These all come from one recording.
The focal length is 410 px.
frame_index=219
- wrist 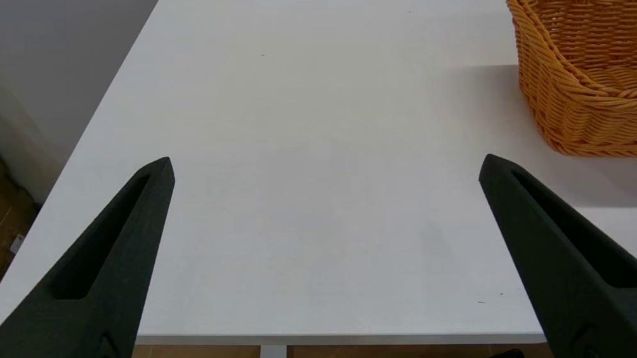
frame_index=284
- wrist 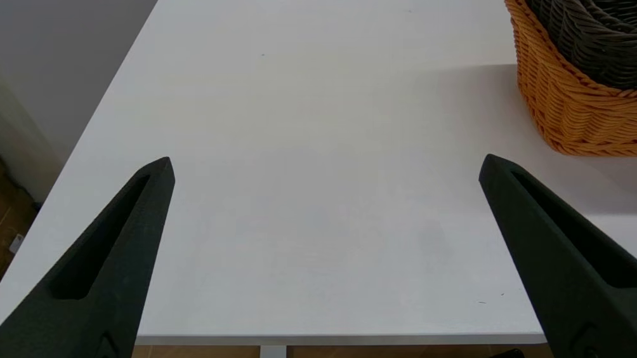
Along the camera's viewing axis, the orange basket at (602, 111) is 32.9cm out.
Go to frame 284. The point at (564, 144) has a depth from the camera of 37.6cm.
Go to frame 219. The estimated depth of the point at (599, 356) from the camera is 7.6cm.
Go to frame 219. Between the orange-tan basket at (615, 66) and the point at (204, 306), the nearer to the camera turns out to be the point at (204, 306).
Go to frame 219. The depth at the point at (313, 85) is 47.0cm.
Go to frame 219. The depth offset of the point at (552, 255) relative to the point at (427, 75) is -38.8cm.
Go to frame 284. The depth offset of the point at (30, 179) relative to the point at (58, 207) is 75.4cm.
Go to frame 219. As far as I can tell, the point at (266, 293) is 29.6cm from the camera.
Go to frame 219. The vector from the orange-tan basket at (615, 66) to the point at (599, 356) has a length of 52.7cm.
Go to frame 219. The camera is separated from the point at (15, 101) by 90.4cm.
